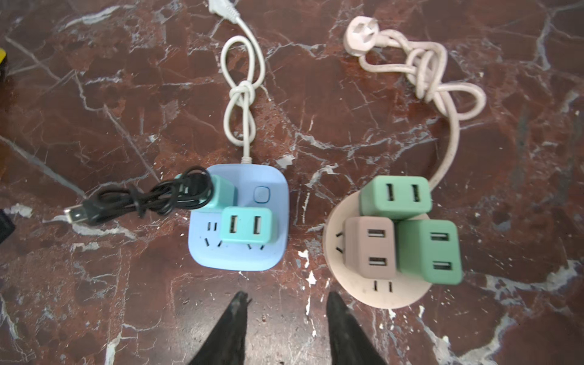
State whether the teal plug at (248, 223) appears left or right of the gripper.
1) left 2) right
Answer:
1
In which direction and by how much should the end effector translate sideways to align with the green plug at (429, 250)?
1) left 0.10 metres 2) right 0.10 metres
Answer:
2
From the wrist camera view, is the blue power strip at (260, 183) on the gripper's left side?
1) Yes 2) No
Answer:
1
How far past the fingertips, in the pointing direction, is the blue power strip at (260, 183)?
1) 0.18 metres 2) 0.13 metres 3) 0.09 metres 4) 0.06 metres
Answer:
2
